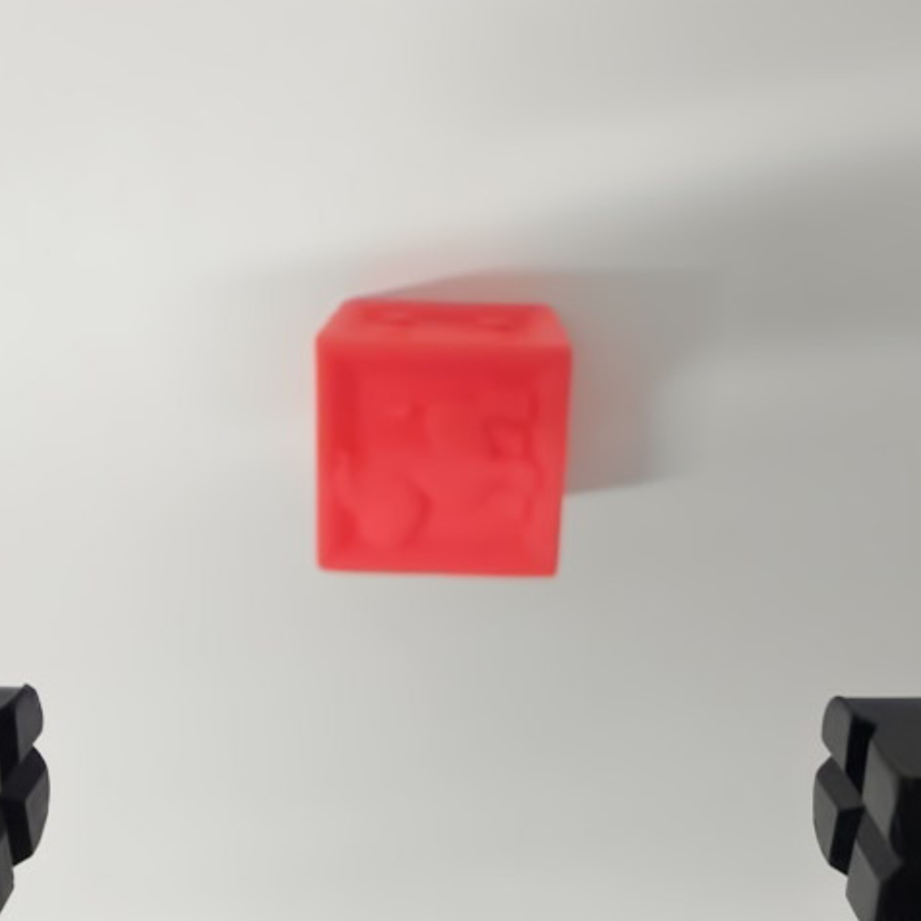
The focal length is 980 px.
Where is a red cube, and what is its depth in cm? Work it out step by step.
Position in the image: (444, 397)
Edges: (319, 433), (565, 440)
Size in the image = sqrt((565 - 319)^2 + (440 - 433)^2) = 246 px
Physical size ≈ 5.2 cm
Depth = focal length * physical size / size in the image = 980 * 5.2 / 246 = 20.7 cm
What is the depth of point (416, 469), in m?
0.210
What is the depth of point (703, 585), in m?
0.271
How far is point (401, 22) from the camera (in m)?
0.230
